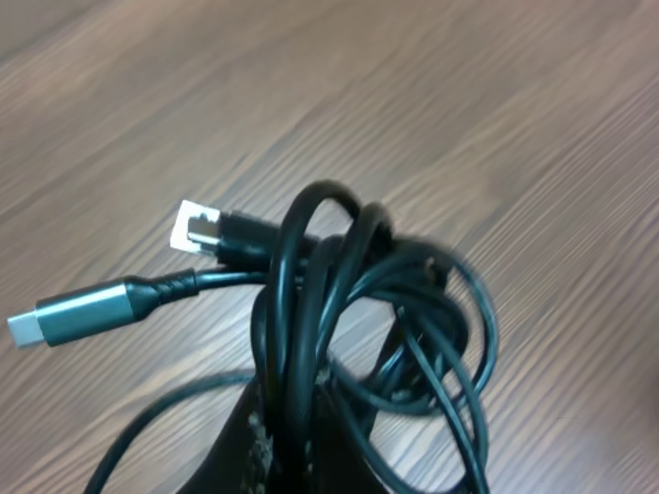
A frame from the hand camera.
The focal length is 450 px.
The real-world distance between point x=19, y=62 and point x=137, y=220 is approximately 23.2 cm.
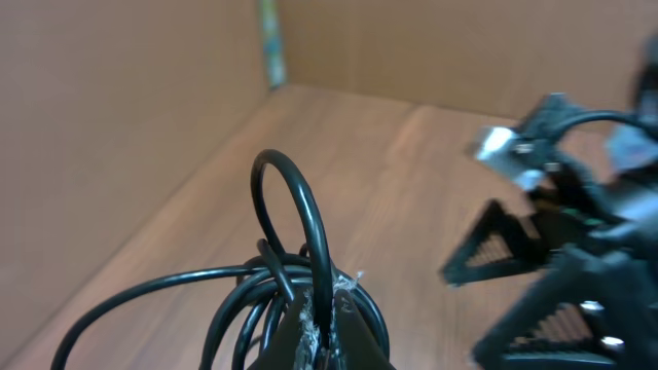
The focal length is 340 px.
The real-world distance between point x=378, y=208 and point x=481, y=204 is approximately 18.8 cm.
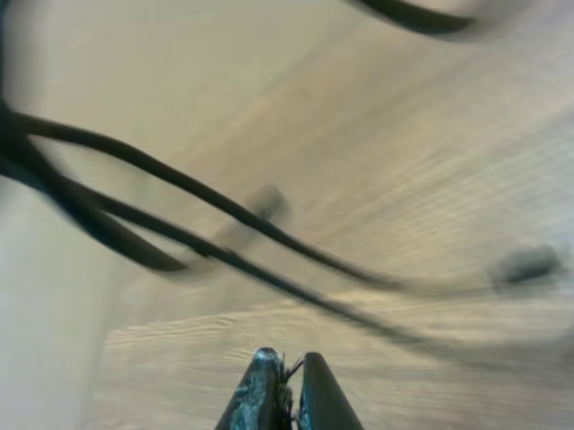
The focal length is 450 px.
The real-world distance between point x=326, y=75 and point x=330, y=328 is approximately 35.2 cm.
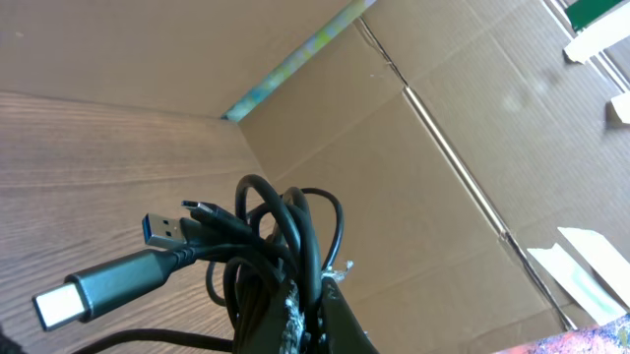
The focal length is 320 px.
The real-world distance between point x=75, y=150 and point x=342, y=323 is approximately 58.9 cm.
